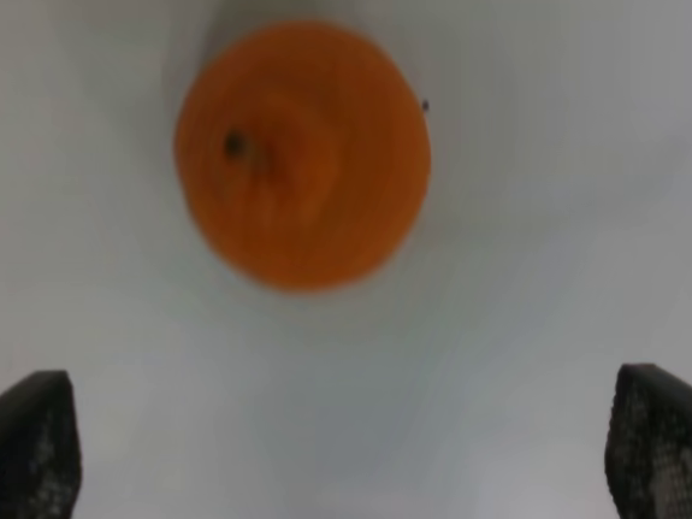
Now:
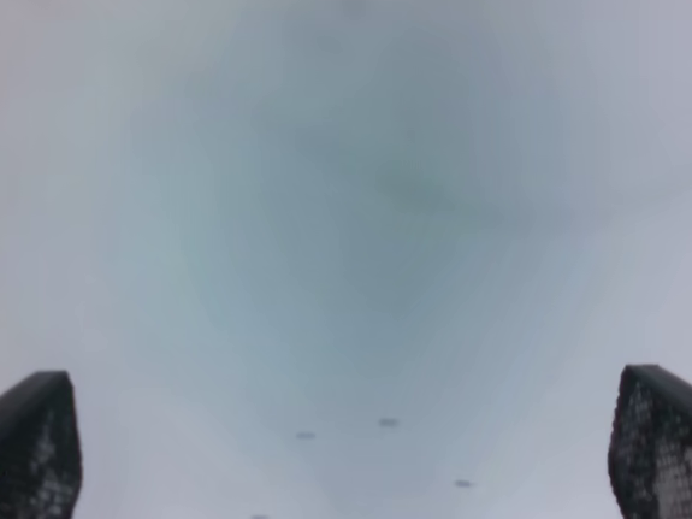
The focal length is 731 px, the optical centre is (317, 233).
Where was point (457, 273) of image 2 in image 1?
out of view
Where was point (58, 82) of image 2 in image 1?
out of view
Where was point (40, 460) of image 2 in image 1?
on the gripper
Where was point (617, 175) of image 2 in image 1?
out of view
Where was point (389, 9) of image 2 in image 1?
out of view
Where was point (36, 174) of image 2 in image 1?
out of view
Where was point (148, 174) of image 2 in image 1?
out of view
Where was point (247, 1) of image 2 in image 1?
out of view
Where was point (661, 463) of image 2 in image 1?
on the gripper
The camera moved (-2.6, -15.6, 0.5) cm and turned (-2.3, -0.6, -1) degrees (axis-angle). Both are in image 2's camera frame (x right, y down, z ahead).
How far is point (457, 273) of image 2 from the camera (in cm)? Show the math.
Same point in image 1: out of view, so can't triangulate
Depth by eye: about 26.8 cm
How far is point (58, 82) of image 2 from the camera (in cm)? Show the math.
Same point in image 1: out of view, so can't triangulate
Depth by eye: about 26.0 cm
